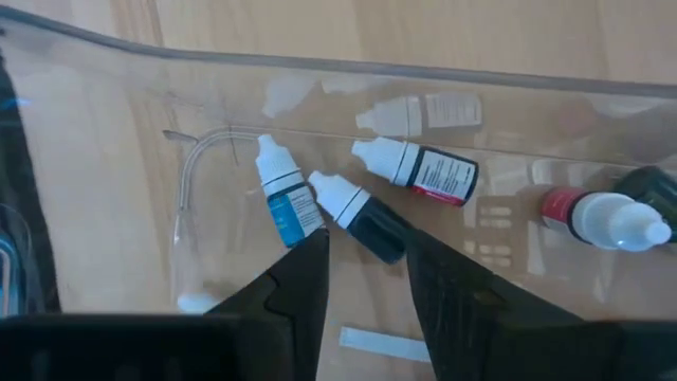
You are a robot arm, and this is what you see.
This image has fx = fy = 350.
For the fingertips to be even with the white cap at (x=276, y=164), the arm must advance 1.6 inches.
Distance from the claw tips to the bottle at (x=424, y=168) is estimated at 1.5 inches.
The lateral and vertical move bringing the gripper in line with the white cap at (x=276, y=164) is 1.4 inches to the left and 0.6 inches up.
